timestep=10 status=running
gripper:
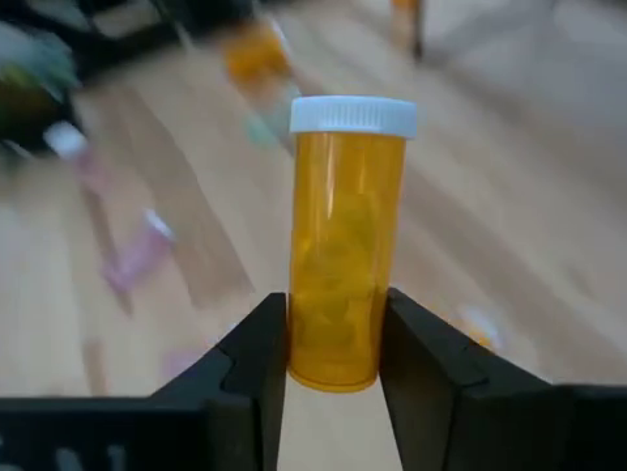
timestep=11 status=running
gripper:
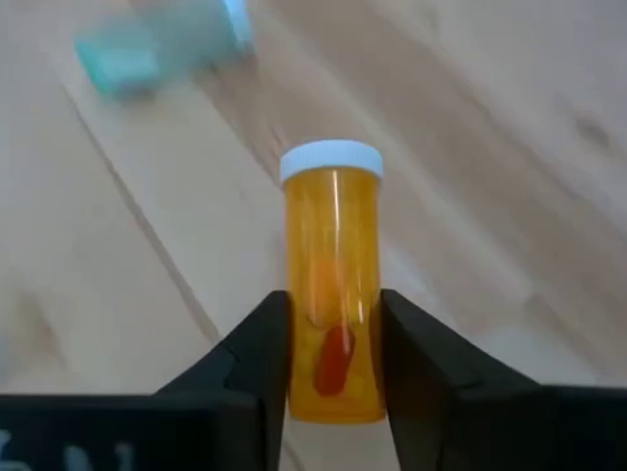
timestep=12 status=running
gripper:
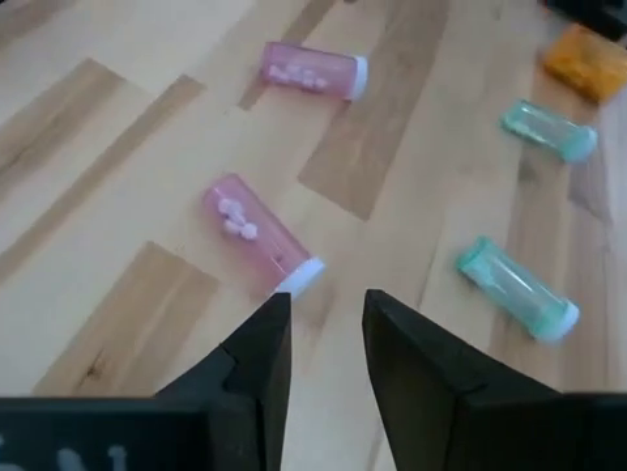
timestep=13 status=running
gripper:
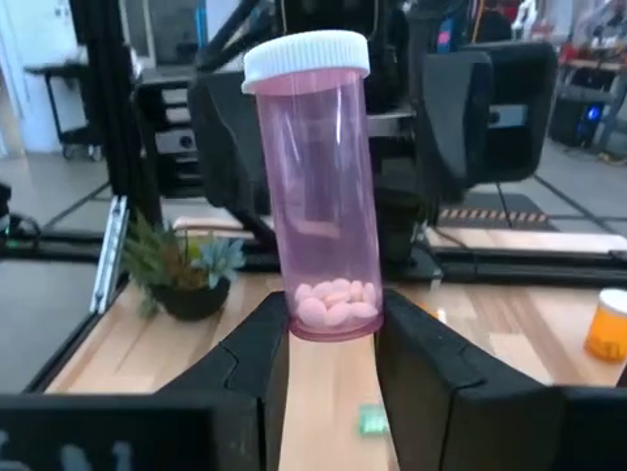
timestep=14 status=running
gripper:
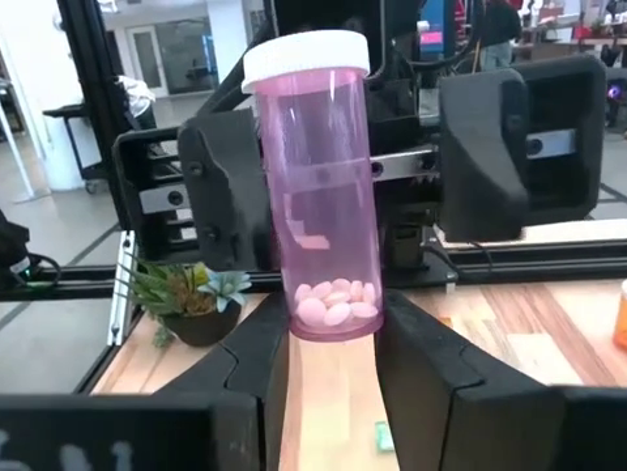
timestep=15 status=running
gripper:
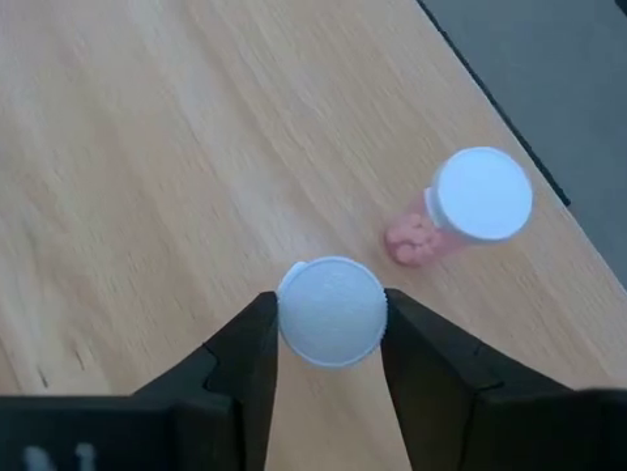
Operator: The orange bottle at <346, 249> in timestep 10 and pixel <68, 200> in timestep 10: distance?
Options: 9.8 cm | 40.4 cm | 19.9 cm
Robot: 40.4 cm
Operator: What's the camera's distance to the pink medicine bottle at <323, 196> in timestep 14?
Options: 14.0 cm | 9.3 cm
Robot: 9.3 cm
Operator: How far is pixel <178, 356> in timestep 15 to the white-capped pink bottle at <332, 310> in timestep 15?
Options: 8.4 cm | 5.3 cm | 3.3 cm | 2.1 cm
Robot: 8.4 cm
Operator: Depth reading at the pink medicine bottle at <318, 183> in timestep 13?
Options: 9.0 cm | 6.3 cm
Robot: 9.0 cm
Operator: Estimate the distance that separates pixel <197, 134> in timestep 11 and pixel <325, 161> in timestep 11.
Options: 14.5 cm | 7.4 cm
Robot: 7.4 cm
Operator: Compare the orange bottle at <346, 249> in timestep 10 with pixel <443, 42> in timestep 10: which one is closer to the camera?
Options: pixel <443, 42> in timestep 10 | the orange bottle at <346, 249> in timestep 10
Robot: the orange bottle at <346, 249> in timestep 10
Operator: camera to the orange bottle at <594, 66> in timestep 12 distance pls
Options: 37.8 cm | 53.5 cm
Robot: 37.8 cm
